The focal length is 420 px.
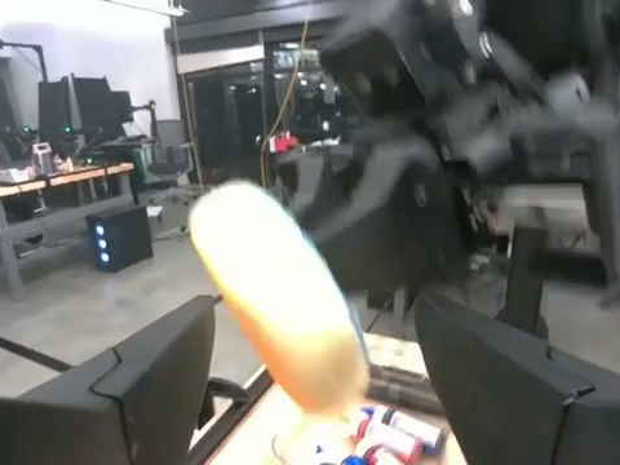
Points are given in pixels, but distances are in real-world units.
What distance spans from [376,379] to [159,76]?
5.359 metres

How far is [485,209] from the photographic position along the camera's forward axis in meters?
0.164

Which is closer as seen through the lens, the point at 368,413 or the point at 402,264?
the point at 402,264

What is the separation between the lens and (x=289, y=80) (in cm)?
508.5

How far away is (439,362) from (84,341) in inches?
110.00

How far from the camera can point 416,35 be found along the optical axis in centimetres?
17.0

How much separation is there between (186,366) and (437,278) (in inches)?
4.78

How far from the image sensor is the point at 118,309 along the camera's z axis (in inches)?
112.40

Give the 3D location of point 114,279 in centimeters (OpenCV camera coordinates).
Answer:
(-162.7, 39.1, 336.4)

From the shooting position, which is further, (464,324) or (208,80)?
(208,80)

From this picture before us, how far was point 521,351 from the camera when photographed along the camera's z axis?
2.95 inches

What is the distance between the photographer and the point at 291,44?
16.351ft

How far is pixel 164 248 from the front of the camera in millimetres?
4076

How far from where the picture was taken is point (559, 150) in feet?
0.466

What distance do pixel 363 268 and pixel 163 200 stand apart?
18.343ft

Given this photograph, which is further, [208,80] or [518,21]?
[208,80]

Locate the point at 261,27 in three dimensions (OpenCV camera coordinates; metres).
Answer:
(-0.589, -2.468, 5.015)

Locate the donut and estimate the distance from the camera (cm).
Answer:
(279, 300), 11.3 cm
